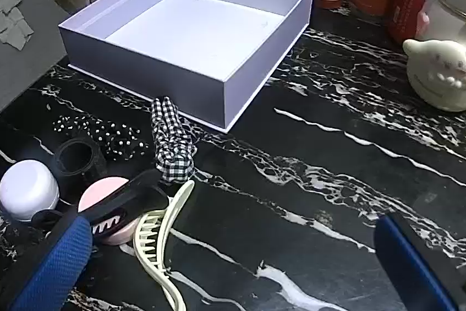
Looking from the camera, where would a wedge on the black-and-white gingham fabric bow at x=175, y=148 stop it from drifting sideways into the cream kettle at x=465, y=28, left or right?
Right
Which horizontal direction in the image must a gripper holding the black-and-white gingham fabric bow at x=175, y=148 go to deliver it to the cream kettle at x=465, y=28, right or left?
Right
Measuring distance in pixels from the image's bottom edge, which of the cream kettle at x=465, y=28 or the black-and-white gingham fabric bow at x=175, y=148 is closer?
The black-and-white gingham fabric bow
